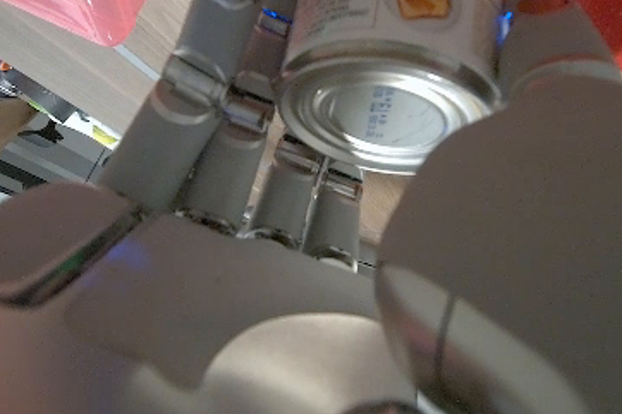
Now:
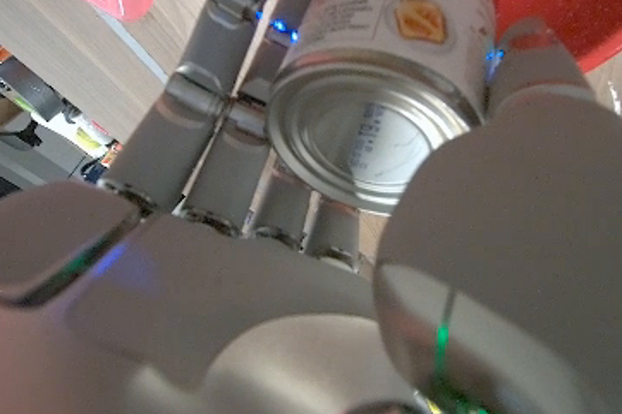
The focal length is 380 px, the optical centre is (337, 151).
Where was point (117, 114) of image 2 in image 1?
[122, 114]
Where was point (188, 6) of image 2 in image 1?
[174, 15]
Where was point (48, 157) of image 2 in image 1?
[74, 150]
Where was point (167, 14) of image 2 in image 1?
[155, 24]
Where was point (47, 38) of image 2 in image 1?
[43, 52]
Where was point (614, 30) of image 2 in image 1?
out of view
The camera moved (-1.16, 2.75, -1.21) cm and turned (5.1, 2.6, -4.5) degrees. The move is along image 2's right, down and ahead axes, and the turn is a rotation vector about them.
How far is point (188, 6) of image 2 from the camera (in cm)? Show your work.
In image 1: (174, 15)
Lens distortion: small, but non-square pixels can throw off triangulation
Depth by eye ≈ 30.3 cm
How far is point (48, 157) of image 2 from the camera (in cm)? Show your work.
In image 1: (74, 150)
Lens distortion: small
Without the rotation = (74, 150) rotated by (-5.1, -2.6, 4.5) degrees = (47, 162)
Shift in y = 162 − 157 = 5 px, too small to triangulate
Depth by eye ≈ 197.5 cm
